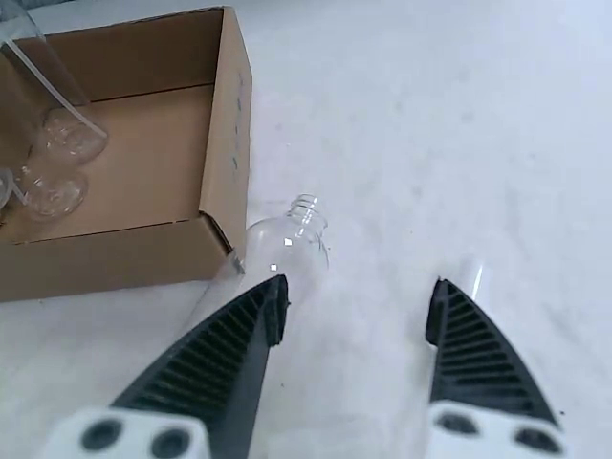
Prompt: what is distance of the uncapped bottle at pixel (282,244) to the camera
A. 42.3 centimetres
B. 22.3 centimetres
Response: B

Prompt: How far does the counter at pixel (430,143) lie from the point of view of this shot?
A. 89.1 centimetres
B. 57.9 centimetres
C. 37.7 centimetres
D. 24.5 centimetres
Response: D

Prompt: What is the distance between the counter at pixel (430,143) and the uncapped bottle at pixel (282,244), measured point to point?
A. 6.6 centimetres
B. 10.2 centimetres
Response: B

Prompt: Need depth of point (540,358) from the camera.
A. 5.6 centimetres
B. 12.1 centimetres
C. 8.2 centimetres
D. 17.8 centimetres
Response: D

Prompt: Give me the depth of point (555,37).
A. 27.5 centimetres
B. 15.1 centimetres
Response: A

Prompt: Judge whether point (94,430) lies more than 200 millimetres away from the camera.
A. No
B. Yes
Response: A

